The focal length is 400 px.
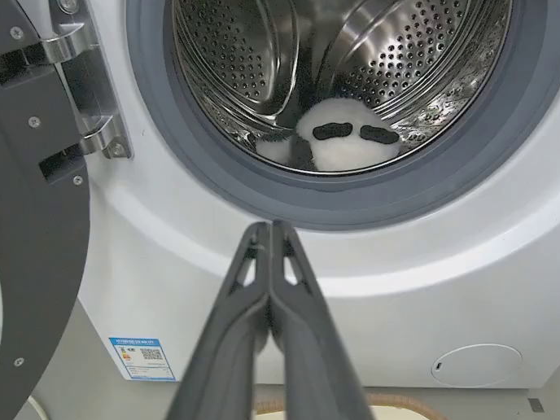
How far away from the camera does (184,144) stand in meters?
0.357

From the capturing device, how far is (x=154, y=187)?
0.391 m

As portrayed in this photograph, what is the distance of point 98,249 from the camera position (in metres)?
0.420

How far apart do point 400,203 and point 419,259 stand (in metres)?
0.079

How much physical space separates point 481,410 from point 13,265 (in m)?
0.610

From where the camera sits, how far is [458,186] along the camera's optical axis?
1.200ft

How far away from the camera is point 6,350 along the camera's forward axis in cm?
30.0

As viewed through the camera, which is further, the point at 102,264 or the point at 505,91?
the point at 102,264

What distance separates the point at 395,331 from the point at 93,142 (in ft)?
1.275

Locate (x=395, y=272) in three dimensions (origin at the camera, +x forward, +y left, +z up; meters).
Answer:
(0.438, -0.126, -0.069)

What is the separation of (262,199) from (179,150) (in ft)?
0.299

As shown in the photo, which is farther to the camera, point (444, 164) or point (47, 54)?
point (444, 164)

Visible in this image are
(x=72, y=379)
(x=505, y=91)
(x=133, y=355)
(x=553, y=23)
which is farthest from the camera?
(x=72, y=379)

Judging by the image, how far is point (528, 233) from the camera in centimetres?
38.0

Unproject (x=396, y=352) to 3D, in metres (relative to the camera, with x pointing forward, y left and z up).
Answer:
(0.507, -0.148, -0.182)

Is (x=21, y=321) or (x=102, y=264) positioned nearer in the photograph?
(x=21, y=321)

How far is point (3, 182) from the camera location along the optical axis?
0.265 meters

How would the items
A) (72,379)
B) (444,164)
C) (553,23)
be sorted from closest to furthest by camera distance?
(553,23) → (444,164) → (72,379)

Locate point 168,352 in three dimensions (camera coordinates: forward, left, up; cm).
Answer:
(53.7, 15.3, -19.3)

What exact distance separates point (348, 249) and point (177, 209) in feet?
0.604

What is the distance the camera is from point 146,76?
320 millimetres

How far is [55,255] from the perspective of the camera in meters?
0.317

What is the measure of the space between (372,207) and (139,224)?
0.769ft
